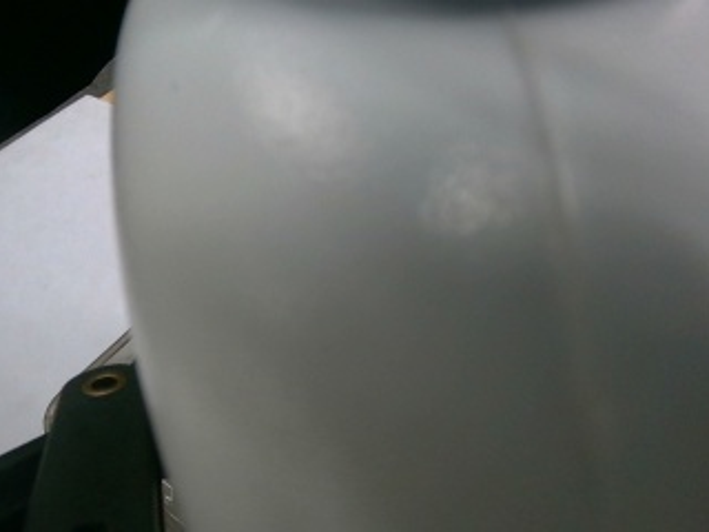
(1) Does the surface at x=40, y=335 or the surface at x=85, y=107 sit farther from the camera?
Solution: the surface at x=85, y=107
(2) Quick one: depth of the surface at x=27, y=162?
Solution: roughly 33.8 centimetres
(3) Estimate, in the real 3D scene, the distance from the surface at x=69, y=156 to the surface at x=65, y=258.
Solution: roughly 9.9 centimetres
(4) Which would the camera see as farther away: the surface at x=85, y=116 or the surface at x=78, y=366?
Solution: the surface at x=85, y=116
